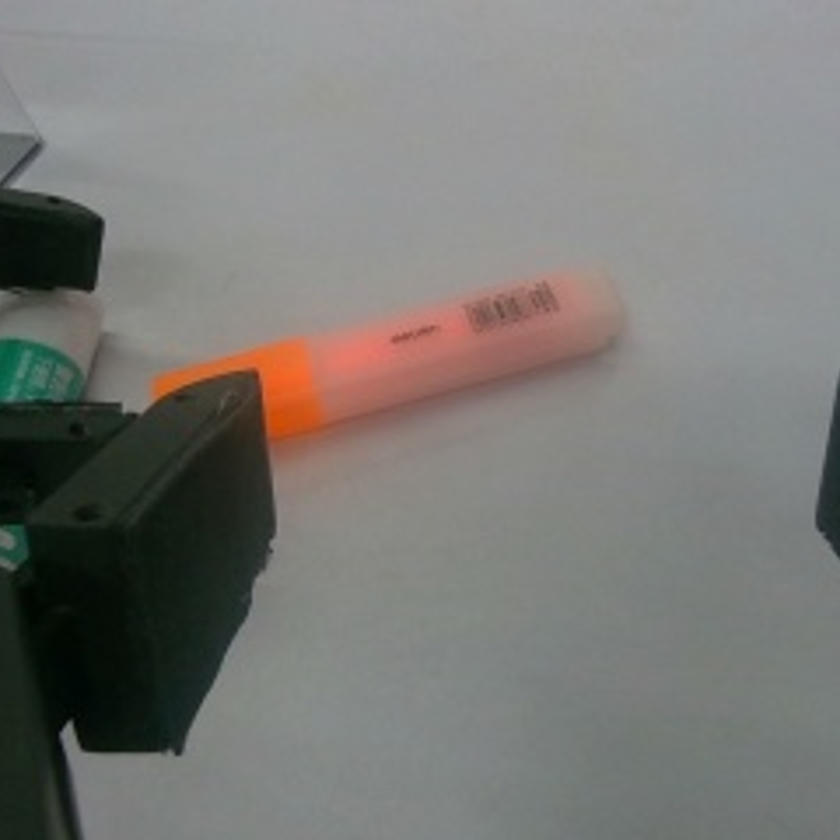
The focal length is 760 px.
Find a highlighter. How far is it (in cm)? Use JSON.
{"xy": [523, 323], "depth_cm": 19.2}
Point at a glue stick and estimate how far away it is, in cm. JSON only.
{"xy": [33, 358], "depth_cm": 18.8}
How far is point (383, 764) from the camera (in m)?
0.148
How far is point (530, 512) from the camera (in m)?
0.178
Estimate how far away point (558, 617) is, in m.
0.163
